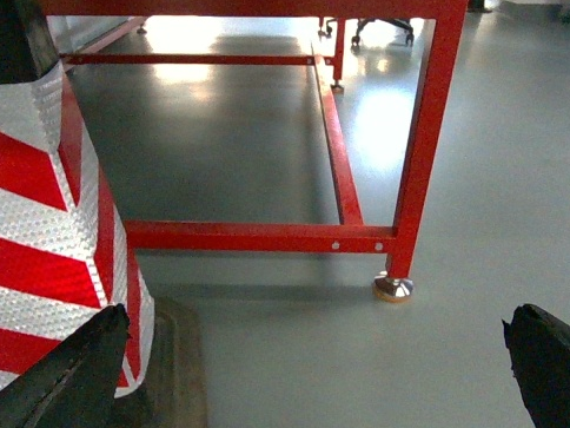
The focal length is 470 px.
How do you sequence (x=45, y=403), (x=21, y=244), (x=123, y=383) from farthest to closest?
(x=123, y=383)
(x=21, y=244)
(x=45, y=403)

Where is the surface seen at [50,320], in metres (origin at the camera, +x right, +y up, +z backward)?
(-0.277, -0.125, -0.546)

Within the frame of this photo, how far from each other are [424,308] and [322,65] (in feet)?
4.161

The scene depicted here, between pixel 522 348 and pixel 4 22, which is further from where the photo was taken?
pixel 4 22

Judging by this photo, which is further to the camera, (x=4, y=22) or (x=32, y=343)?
(x=32, y=343)

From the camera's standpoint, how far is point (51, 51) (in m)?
0.494

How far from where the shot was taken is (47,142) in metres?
0.468

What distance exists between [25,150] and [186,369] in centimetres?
43.0

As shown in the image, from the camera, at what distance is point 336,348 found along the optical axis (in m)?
0.823

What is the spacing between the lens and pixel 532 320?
0.314ft

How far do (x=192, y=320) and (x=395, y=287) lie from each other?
1.274 feet

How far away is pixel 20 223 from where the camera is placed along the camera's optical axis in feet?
1.617

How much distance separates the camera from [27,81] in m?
0.444

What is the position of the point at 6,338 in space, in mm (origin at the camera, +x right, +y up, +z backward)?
(-329, -148, -546)

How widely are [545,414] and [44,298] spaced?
55.4 cm

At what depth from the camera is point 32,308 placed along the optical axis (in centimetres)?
53.5

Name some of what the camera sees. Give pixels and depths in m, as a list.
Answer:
- shared cone (21, 190): 0.478 m

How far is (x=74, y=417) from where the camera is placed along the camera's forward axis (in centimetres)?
7.6
